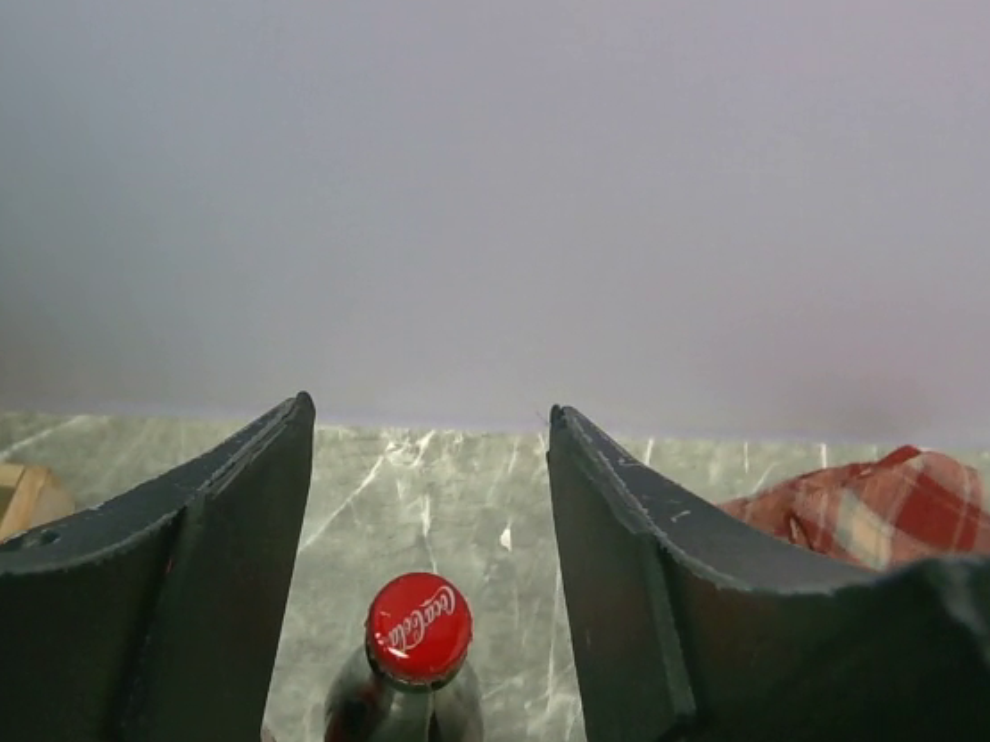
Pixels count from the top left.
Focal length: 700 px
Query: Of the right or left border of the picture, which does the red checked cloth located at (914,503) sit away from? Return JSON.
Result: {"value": "left"}
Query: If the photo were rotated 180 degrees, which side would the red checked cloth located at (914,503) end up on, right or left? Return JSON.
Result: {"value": "left"}
